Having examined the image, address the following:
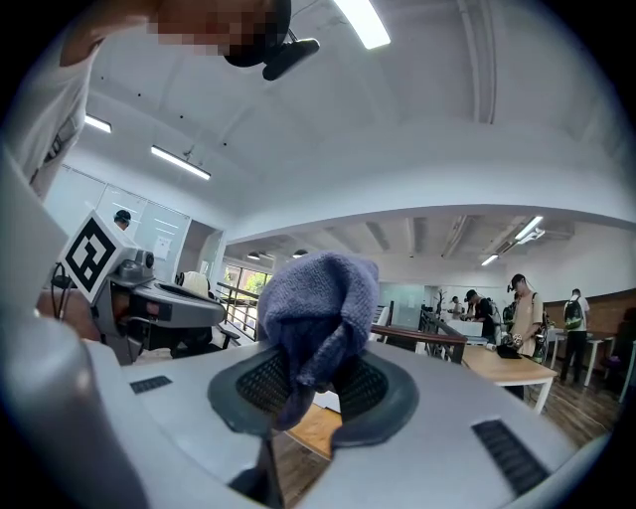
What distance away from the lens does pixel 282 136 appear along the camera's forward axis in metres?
2.20

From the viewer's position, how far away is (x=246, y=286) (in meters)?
6.41

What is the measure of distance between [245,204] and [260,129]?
6.404 feet

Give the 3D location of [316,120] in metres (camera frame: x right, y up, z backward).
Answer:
(-0.012, 2.246, -1.895)

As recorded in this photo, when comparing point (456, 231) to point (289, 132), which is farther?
point (456, 231)

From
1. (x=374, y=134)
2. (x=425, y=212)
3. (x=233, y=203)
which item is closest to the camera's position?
(x=425, y=212)

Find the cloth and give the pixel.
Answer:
(320, 293)

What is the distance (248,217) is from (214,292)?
212.3 cm

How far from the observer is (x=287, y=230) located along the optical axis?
2432mm

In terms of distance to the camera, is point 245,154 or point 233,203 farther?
point 233,203

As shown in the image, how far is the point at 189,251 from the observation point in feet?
14.07

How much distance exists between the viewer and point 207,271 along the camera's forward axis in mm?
3531

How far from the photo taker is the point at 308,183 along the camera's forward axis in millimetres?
2324

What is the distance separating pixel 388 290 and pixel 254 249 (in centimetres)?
645.0

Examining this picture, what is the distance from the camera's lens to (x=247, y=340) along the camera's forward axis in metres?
2.42

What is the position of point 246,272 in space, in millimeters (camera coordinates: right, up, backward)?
(-3171, -550, -6405)

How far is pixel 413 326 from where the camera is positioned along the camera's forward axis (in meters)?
5.51

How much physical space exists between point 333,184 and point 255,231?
5.857 ft
